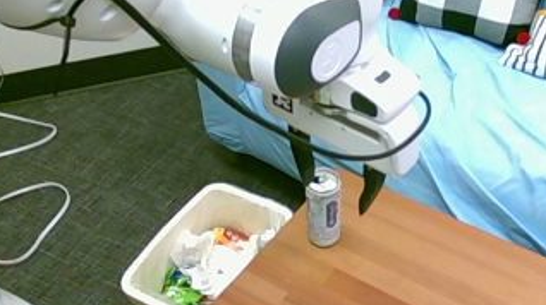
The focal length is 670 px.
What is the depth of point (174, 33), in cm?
59.3
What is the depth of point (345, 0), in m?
0.575
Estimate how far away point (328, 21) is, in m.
0.555
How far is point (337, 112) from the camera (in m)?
0.728
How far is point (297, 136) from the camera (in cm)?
80.7
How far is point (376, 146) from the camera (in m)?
0.716
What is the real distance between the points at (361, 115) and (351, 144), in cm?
6.0
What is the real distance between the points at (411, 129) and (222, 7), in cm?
23.2
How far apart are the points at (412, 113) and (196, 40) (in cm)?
23.3
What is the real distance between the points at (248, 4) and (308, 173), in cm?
31.0
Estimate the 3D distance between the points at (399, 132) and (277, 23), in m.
0.189
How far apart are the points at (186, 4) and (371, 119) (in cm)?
21.4
